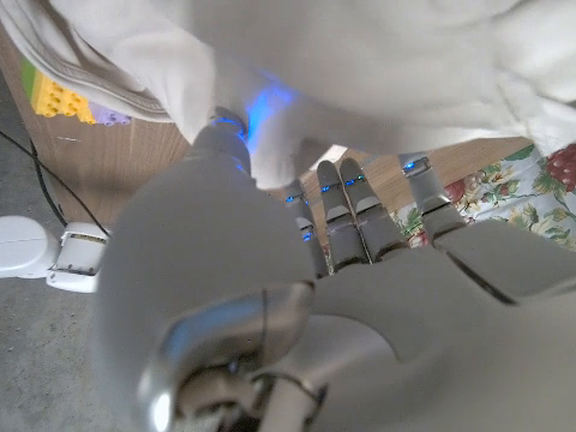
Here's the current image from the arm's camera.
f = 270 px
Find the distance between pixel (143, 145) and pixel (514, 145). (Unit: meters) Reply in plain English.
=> Somewhere around 0.620 m.
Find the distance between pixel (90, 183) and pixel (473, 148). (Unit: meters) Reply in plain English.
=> Somewhere around 0.649 m.
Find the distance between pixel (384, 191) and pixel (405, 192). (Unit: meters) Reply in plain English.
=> Somewhere around 0.060 m.
